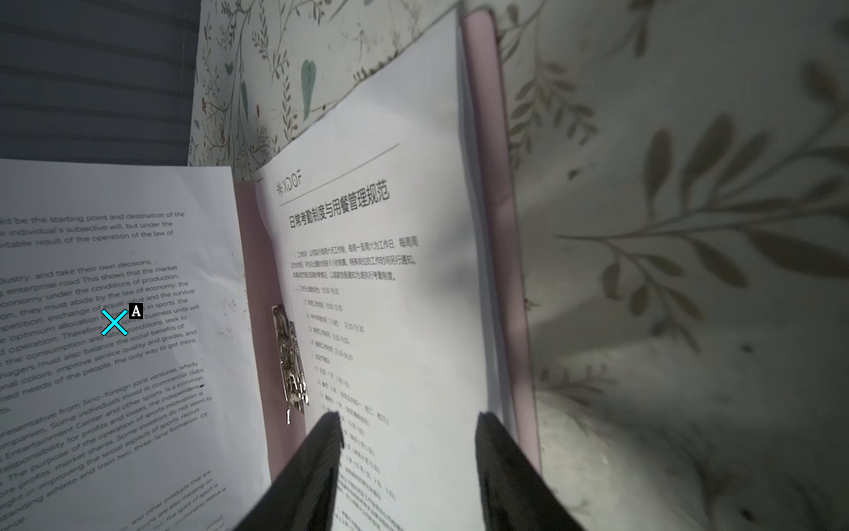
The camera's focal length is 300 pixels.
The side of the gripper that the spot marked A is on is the left.
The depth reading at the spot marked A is 7.2 in.
